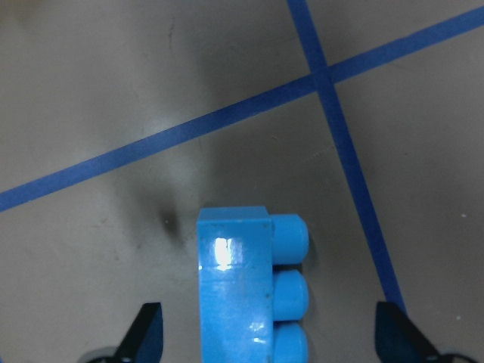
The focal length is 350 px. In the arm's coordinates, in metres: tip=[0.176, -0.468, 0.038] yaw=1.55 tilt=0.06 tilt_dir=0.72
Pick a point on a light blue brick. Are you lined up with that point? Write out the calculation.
Light blue brick: pixel (235, 295)
Spot straight below the gripper: (267, 293)
Gap right in the image ≈ -0.016 m
Gap up in the image ≈ 0.001 m
Image right, in the arm's axes = (cos(yaw), sin(yaw)) = (cos(1.55), sin(1.55)) = (0.021, 1.000)
Image up, in the arm's axes = (-sin(yaw), cos(yaw)) = (-1.000, 0.021)
Move = gap right * image right + gap up * image up = -0.016 * (0.021, 1.000) + 0.001 * (-1.000, 0.021) = (-0.001, -0.016) m
Goal = tip + move = (0.176, -0.468) + (-0.001, -0.016) = (0.175, -0.484) m
Distance to move = sqrt((-0.001)^2 + (-0.016)^2) = 0.016 m
Lined up (within 0.02 m)? 0.016 < 0.02, so yes
